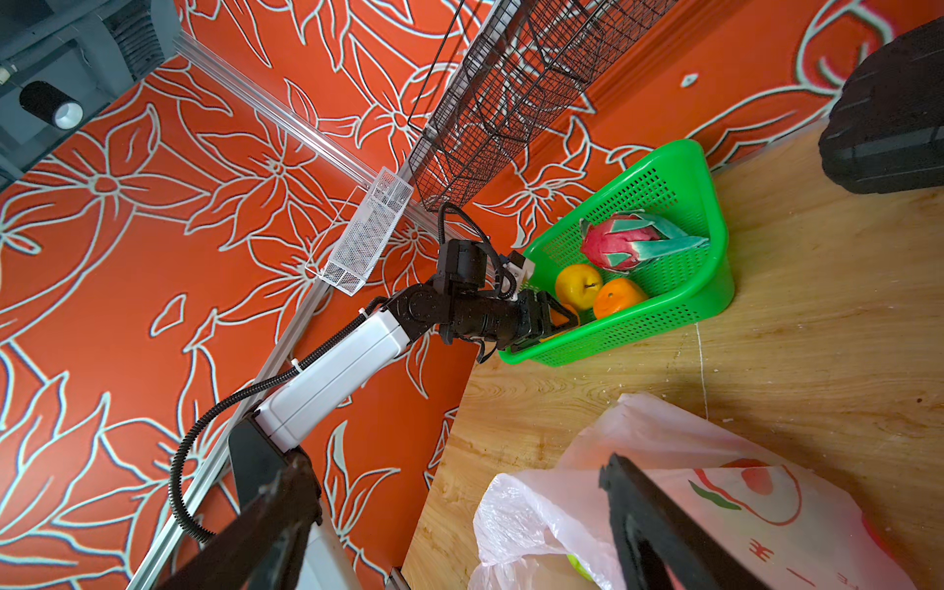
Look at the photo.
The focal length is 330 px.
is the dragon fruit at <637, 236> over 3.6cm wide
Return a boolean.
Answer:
true
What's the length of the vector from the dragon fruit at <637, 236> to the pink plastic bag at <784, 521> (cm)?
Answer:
33.8cm
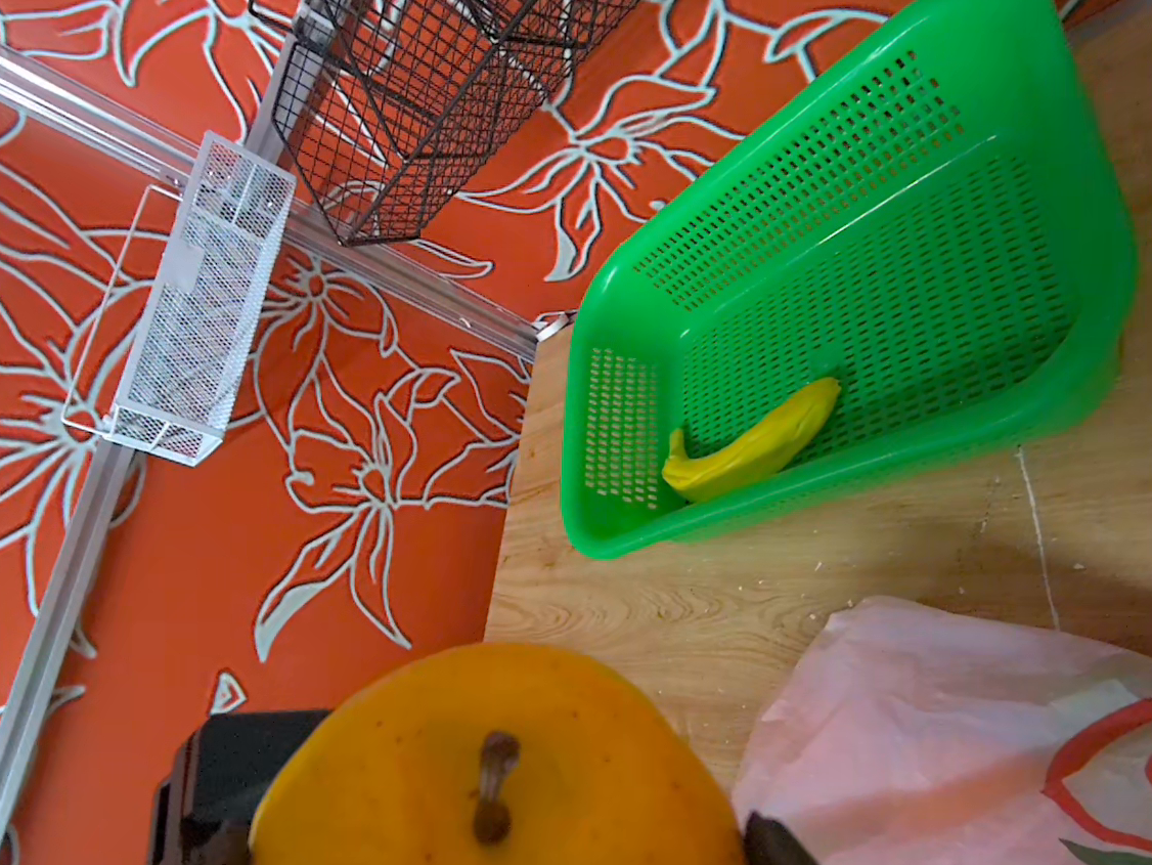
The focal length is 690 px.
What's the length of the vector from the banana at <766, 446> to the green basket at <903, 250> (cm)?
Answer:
15.2cm
